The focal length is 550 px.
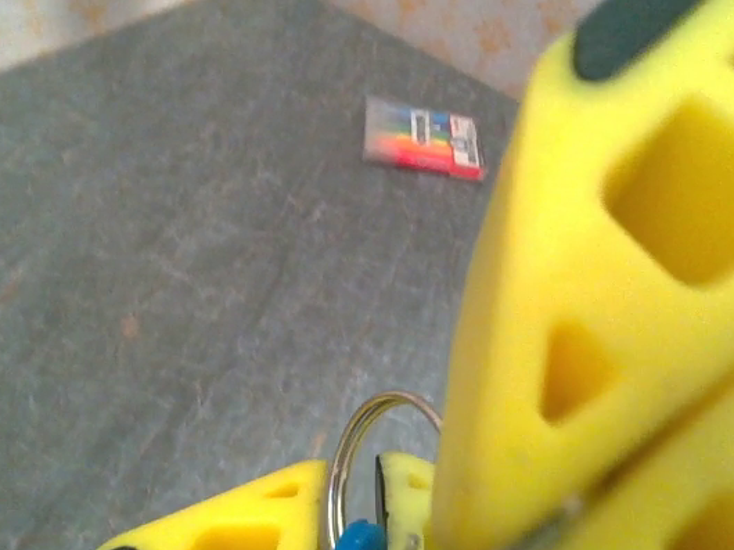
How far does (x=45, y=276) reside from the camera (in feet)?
1.39

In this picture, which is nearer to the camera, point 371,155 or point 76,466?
point 76,466

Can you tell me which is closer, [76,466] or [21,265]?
[76,466]

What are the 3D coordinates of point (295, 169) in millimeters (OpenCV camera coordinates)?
(-73, -108, 559)

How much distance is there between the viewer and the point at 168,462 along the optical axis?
1.169 feet

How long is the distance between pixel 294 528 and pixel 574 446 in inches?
1.86

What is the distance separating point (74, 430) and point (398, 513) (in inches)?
13.79

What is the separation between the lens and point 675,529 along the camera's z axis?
3.2 centimetres

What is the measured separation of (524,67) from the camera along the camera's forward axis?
2.476ft

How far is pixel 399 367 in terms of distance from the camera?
436 mm

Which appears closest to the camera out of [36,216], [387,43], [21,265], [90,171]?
[21,265]

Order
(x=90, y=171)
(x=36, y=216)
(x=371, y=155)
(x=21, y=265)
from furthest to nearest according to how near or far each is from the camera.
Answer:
(x=371, y=155) → (x=90, y=171) → (x=36, y=216) → (x=21, y=265)

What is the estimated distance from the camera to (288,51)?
696 mm

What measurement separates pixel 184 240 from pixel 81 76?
0.878 feet

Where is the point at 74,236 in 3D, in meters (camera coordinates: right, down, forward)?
(-0.249, -0.033, 0.454)

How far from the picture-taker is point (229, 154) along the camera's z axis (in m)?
0.56

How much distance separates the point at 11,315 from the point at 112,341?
0.08 meters

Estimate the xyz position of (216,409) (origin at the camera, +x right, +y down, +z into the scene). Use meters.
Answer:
(-0.107, 0.096, 0.385)

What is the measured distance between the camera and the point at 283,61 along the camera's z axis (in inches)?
26.74

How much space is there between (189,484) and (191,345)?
0.345ft

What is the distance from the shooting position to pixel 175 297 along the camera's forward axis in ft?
1.44

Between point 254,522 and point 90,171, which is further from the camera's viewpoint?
point 90,171

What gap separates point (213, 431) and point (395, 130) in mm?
377
